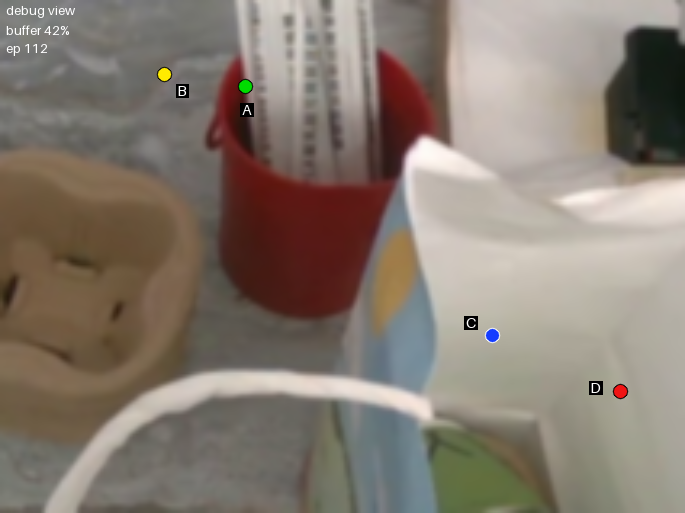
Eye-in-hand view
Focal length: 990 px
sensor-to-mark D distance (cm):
37.1
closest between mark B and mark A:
mark A
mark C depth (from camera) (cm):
37.4
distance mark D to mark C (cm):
5.4
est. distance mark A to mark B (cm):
14.6
